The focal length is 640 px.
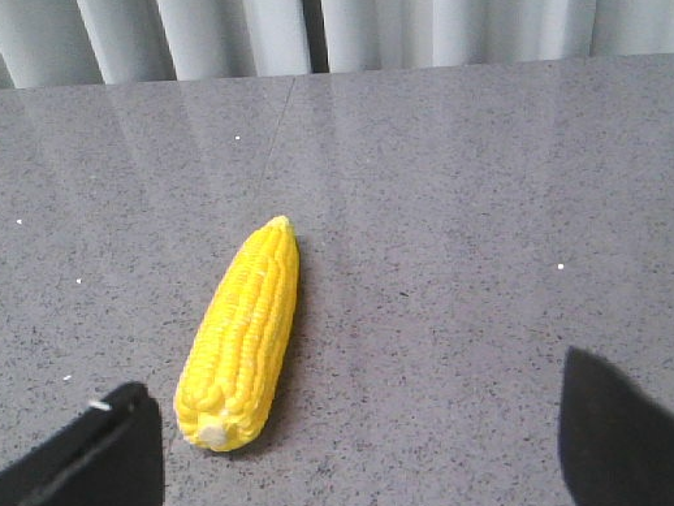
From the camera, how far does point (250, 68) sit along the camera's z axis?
743 millimetres

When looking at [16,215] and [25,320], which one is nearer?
[25,320]

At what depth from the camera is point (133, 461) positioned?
103mm

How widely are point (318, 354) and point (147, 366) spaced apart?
0.102m

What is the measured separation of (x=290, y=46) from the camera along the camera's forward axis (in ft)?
2.296

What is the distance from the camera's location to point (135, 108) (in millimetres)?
682

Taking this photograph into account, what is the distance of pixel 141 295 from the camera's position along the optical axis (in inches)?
17.32

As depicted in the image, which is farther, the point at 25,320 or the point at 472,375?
the point at 25,320

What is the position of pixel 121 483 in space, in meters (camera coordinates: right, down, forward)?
(-0.032, 0.035, 0.098)

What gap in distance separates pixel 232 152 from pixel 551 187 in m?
0.281

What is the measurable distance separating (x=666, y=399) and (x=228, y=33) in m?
0.588

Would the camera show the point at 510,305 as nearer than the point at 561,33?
Yes

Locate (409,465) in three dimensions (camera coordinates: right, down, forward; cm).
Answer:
(3.6, 10.6, 32.1)

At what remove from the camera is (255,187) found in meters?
0.538

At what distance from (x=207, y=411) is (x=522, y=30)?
1.811ft

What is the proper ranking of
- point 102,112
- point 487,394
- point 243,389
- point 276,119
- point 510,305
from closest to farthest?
point 243,389, point 487,394, point 510,305, point 276,119, point 102,112

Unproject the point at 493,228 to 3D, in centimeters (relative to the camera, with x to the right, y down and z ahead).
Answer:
(11.4, -1.8, 46.2)

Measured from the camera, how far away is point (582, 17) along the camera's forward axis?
0.663 meters

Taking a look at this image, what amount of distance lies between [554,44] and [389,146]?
0.246 meters

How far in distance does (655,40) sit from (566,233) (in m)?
0.357

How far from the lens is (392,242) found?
46.1cm

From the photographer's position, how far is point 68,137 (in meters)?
0.643

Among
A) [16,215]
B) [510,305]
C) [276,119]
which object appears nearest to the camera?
[510,305]
